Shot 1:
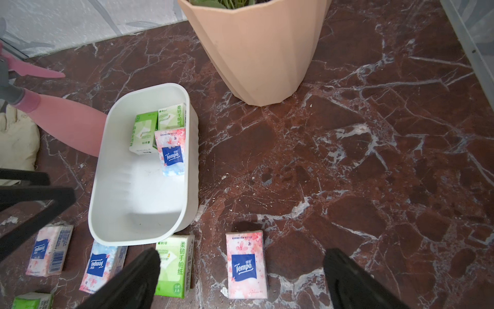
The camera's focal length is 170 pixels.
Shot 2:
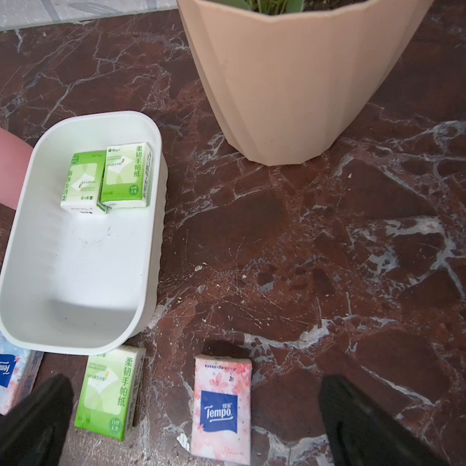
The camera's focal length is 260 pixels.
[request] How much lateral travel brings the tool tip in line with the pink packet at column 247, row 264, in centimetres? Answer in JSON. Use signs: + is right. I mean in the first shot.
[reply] {"right_cm": 0.7}
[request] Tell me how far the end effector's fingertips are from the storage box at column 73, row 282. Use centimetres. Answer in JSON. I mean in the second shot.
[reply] {"answer_cm": 27.5}
